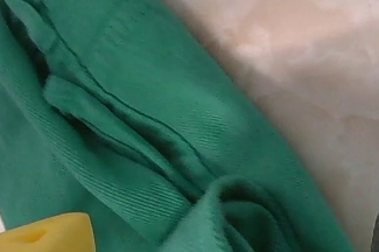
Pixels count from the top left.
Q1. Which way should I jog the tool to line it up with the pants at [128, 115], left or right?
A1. Left.

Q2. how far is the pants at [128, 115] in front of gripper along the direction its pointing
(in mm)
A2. 104 millimetres.

